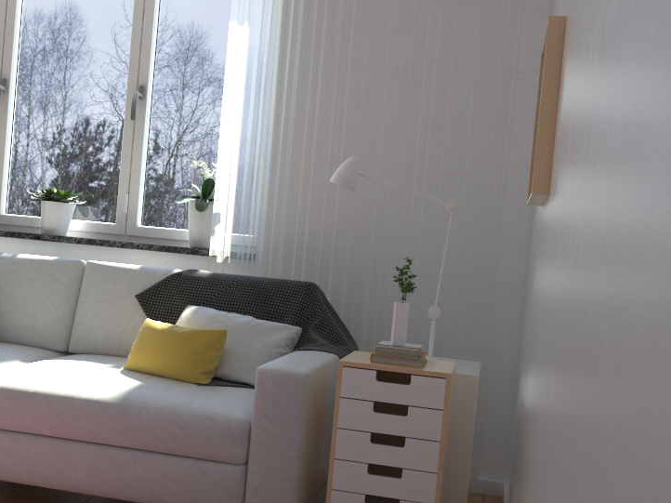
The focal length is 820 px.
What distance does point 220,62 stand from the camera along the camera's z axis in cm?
407

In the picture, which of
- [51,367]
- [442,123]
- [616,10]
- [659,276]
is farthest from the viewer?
[442,123]

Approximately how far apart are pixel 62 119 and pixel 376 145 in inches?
67.9

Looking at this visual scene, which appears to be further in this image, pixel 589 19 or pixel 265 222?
pixel 265 222

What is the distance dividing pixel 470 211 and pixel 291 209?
78cm

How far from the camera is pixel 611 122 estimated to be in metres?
1.09

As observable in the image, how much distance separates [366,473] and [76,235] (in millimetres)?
2298

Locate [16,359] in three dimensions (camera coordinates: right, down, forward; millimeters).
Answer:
(-1255, 424, 3213)

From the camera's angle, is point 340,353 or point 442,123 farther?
point 442,123

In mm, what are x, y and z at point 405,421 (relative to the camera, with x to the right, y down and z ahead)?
(214, 519, 2502)

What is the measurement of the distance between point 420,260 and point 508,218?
417 millimetres

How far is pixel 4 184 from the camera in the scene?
4.26 metres

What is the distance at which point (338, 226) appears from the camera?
143 inches

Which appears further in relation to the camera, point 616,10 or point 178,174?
point 178,174

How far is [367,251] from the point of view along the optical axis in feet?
11.7

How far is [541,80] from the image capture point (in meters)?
2.76

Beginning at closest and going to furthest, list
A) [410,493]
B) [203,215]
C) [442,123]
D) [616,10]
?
1. [616,10]
2. [410,493]
3. [442,123]
4. [203,215]

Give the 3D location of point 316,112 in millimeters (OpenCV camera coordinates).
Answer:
(-84, -610, 3626)

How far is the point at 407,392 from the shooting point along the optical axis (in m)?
2.50

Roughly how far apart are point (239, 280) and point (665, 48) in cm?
279

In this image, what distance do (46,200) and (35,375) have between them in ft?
4.51

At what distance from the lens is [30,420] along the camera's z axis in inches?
106

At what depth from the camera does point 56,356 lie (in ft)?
11.4
